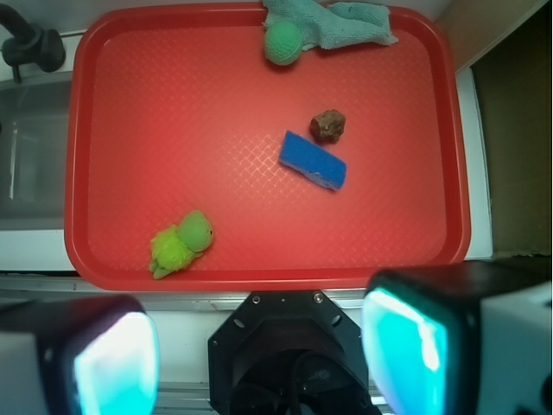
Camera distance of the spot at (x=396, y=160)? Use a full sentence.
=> Measured from the camera, the spot at (x=396, y=160) is 0.298 meters away.
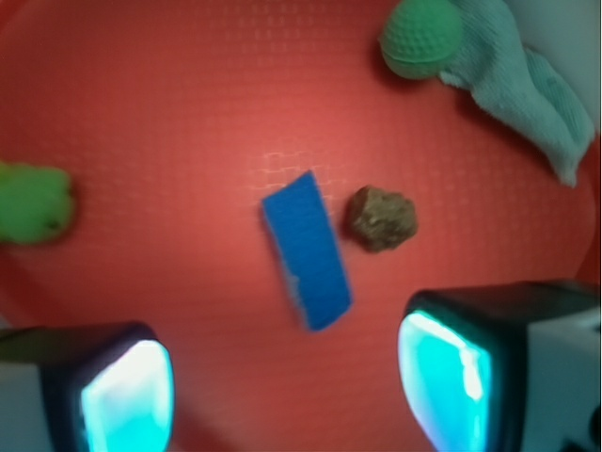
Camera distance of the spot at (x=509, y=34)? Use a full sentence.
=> Measured from the camera, the spot at (x=509, y=34) is 0.145 meters away.
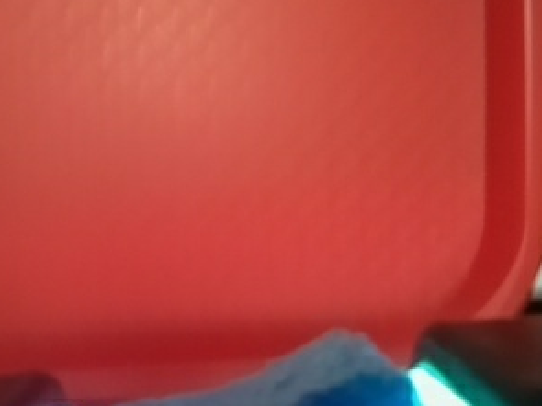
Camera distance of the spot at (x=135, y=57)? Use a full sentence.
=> Measured from the camera, the spot at (x=135, y=57) is 0.201 meters away.
